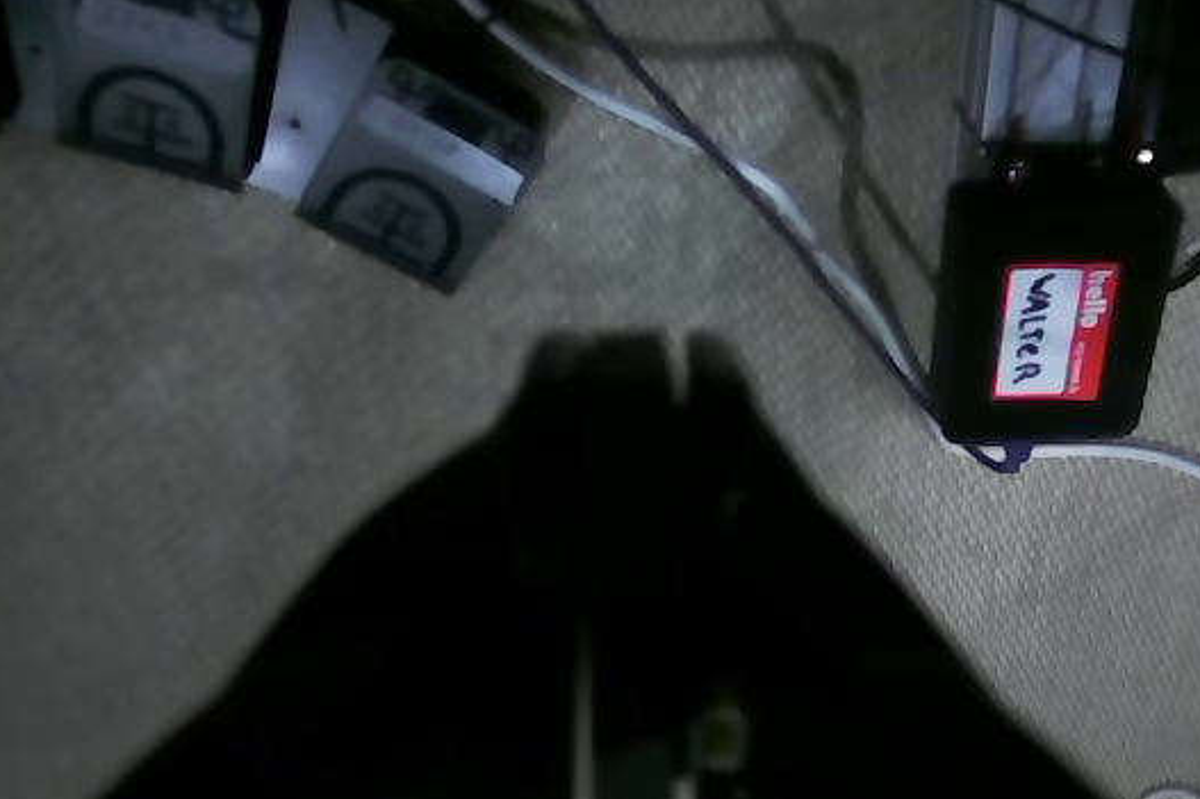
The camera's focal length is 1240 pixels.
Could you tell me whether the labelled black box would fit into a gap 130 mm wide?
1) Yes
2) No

1) Yes

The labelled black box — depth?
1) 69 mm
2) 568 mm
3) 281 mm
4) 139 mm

2) 568 mm

